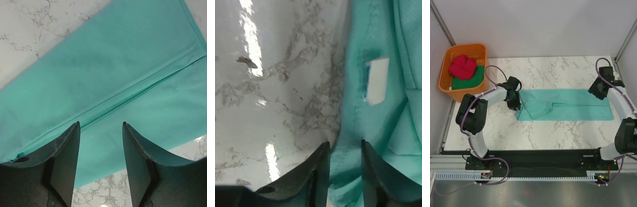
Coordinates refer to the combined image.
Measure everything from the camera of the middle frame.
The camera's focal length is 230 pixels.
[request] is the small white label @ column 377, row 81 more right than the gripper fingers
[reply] Yes.
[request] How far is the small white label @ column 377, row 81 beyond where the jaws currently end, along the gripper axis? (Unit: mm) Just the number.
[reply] 12
